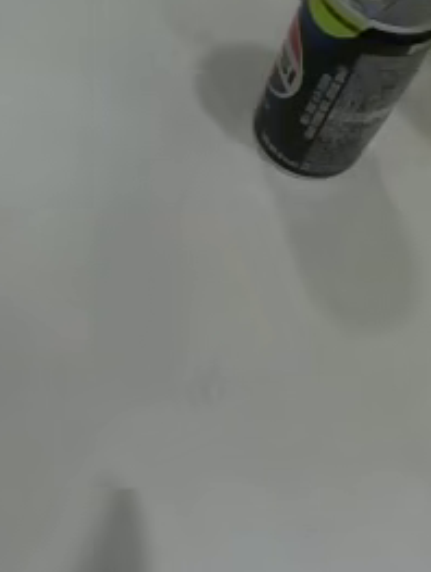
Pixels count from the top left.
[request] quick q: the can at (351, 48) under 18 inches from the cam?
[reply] yep
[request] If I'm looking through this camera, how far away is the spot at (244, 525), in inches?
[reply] approximately 12.1 inches
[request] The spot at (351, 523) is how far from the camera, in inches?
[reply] approximately 12.5 inches
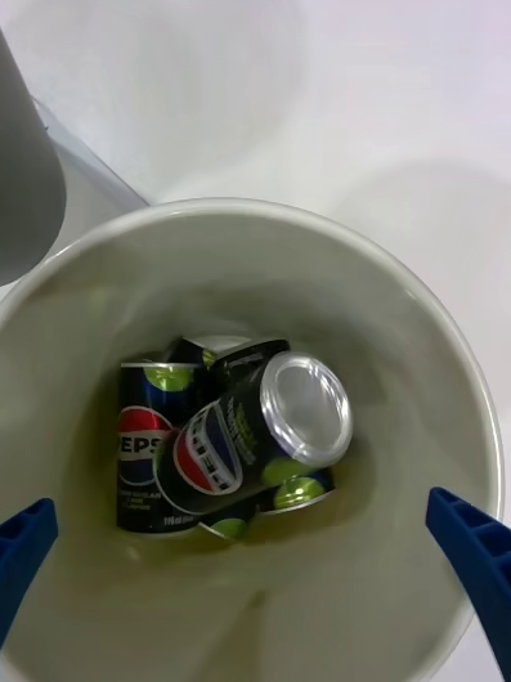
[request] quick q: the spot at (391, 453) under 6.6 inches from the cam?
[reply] nope
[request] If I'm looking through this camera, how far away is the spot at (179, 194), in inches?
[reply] approximately 16.8 inches
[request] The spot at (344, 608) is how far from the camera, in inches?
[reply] approximately 8.9 inches
